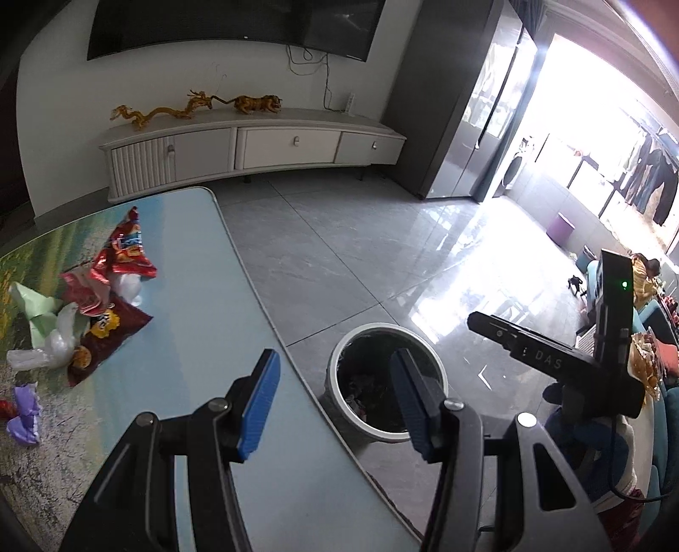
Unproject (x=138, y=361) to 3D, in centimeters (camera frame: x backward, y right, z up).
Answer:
(-18.1, -18.2, -7.0)

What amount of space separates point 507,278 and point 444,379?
1293 millimetres

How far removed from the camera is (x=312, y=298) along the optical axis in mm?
897

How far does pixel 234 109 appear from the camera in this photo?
1033 mm

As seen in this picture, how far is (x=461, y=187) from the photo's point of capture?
192.9cm

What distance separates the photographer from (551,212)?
260.2 centimetres

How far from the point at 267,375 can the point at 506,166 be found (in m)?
2.987

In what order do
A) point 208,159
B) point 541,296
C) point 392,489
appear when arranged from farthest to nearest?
point 541,296, point 208,159, point 392,489

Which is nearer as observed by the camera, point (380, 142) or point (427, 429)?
point (427, 429)

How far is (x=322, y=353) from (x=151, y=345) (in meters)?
0.598

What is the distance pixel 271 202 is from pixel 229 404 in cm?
128.9

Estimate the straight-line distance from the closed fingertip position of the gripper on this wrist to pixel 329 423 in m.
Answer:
0.105

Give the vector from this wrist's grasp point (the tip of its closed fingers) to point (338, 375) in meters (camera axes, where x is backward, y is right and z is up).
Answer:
(-0.435, 0.006, -0.167)

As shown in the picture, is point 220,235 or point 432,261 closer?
point 220,235

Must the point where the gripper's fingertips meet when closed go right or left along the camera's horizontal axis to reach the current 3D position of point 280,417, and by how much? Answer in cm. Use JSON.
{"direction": "left", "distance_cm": 4.5}

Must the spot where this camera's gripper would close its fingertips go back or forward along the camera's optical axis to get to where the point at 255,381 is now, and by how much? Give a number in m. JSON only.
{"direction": "back", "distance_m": 0.040}

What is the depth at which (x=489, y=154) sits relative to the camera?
178.2 cm

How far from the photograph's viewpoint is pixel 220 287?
262mm

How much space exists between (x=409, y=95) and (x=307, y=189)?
42.45 inches

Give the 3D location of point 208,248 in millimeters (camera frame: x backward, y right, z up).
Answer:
(-296, -159, 47)

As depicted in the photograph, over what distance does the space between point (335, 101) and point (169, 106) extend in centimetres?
104.4

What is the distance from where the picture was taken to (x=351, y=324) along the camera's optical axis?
862 millimetres

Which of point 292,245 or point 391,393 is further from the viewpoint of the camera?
point 292,245

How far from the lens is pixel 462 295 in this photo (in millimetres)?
1142

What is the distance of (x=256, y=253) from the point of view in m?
0.973

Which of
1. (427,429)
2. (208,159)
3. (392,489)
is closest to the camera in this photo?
(427,429)

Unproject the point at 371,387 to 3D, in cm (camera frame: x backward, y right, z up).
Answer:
(-62.4, 9.2, -25.7)
